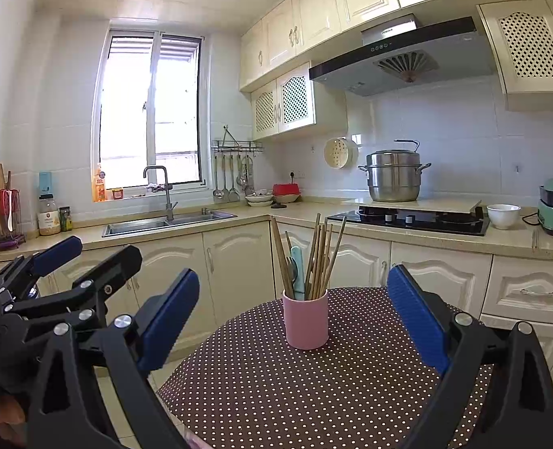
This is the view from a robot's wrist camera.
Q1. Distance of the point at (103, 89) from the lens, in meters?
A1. 1.285

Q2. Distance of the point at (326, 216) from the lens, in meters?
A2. 1.286

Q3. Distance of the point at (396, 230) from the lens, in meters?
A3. 0.859

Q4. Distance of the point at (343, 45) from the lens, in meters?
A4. 1.058

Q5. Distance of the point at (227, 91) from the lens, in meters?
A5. 1.742

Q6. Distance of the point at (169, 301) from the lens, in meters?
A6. 0.090

